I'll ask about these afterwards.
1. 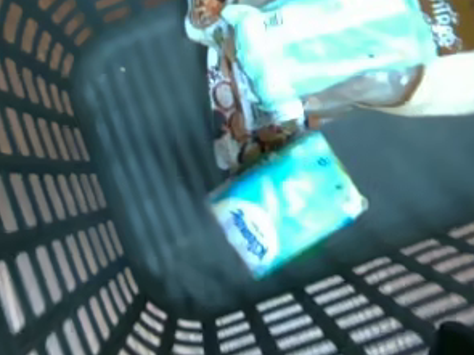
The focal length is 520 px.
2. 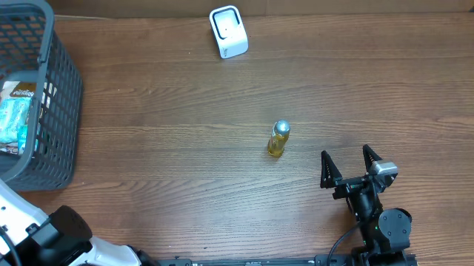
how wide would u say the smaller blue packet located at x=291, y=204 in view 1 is About 53 millimeters.
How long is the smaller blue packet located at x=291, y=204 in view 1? About 75 millimeters.
